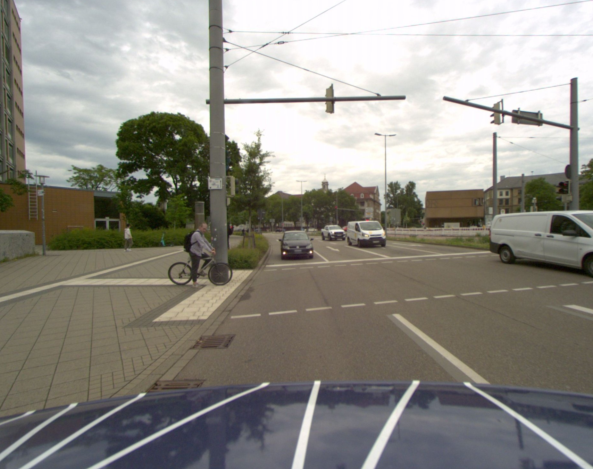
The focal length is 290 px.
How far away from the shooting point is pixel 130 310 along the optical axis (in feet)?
20.8

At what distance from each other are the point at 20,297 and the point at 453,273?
39.0 feet

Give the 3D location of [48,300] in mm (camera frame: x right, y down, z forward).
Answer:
(-5543, 1497, 7062)

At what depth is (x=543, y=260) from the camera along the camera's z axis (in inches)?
340

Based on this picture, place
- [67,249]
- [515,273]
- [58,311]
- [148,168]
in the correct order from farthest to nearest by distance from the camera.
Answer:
[148,168], [67,249], [515,273], [58,311]

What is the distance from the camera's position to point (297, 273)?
1100cm

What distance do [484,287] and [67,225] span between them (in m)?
32.3

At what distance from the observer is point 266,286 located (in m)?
8.90

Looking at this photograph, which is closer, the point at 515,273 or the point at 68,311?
the point at 68,311

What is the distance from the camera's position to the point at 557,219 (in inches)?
333

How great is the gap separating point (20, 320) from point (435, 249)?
18.7 m

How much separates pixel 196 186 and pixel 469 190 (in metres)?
44.9

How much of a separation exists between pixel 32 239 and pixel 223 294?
47.2 feet

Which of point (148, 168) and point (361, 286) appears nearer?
point (361, 286)

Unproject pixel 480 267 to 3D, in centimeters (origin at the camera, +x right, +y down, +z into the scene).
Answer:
(697, 123, 1044)

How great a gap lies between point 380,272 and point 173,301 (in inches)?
263

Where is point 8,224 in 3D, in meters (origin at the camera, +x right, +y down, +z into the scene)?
(-22.85, -0.81, 25.29)

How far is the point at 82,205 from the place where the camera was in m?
28.2

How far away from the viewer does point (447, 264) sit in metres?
11.4

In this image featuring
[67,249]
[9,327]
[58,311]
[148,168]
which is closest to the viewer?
[9,327]

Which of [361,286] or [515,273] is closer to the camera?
[361,286]

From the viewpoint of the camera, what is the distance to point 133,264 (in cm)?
1318

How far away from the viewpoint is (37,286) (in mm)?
8663
